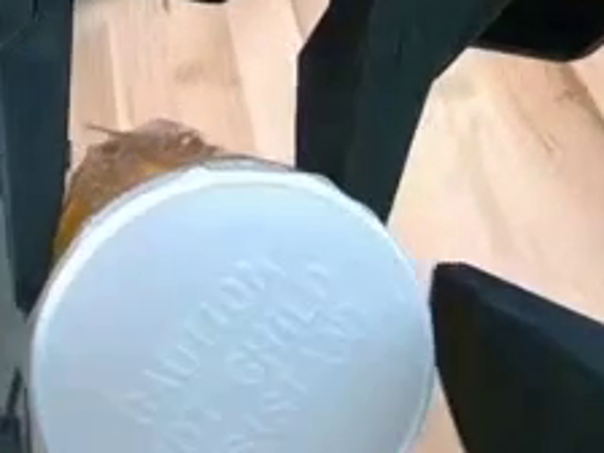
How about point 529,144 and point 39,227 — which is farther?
point 529,144

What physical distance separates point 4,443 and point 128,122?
243 mm

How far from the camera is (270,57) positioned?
1.944 feet

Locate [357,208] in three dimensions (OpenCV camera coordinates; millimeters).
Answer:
(5, -2, 98)

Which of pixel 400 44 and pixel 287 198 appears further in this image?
pixel 400 44

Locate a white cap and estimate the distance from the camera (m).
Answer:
(233, 362), 0.099 m

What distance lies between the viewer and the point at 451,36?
143mm

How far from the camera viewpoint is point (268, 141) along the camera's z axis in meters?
0.558

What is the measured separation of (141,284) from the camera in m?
0.094

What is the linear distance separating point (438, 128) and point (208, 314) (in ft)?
1.453

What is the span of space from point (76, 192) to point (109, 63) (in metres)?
0.546

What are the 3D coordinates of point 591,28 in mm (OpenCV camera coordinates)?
(59, -42, 196)

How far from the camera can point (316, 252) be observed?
0.321 ft

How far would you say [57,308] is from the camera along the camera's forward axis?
9.3cm

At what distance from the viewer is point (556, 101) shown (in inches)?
20.21

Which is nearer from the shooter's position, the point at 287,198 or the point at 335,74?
the point at 287,198

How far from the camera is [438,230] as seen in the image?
0.494 m
